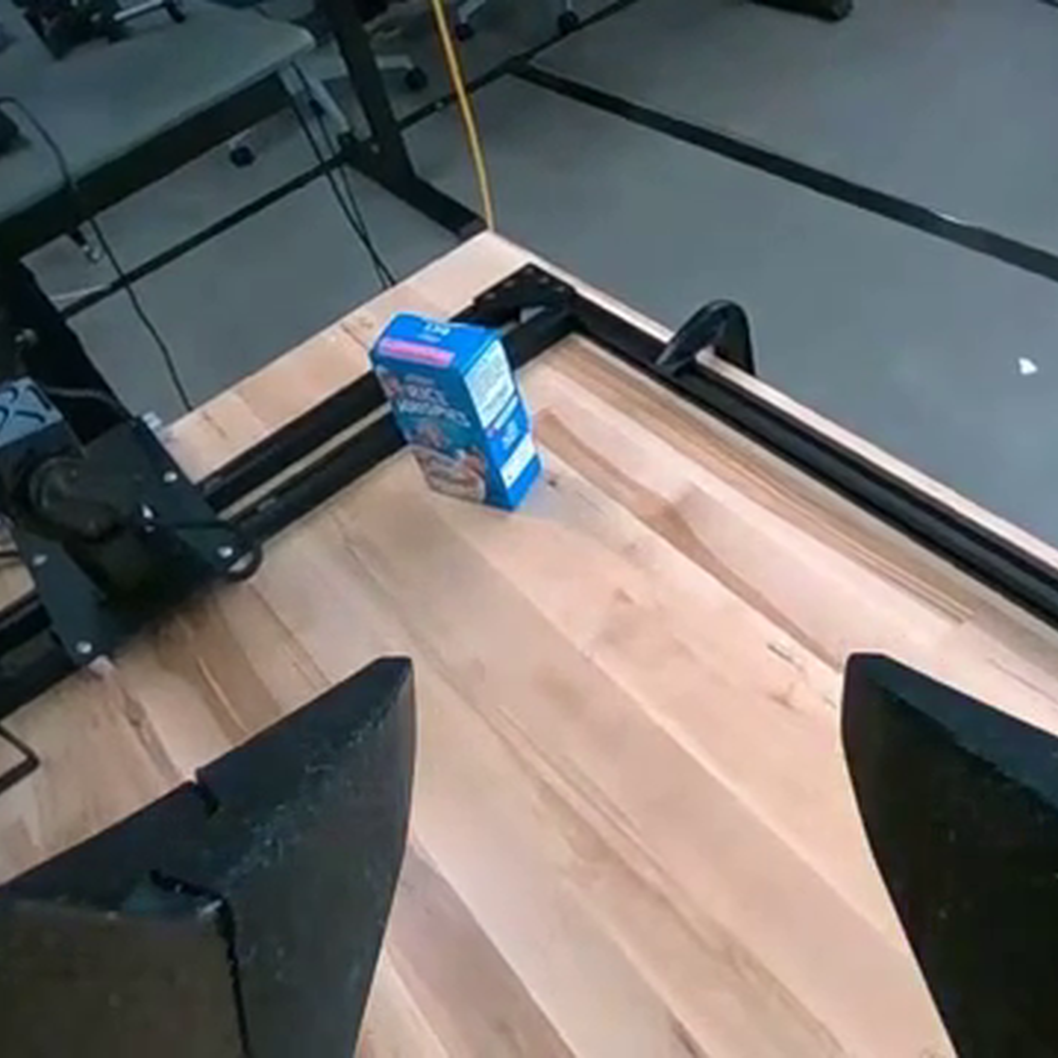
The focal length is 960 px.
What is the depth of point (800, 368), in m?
2.010
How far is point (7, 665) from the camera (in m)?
0.627
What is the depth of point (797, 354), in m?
2.041
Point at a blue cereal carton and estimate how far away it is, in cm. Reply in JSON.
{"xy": [445, 371], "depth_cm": 56.0}
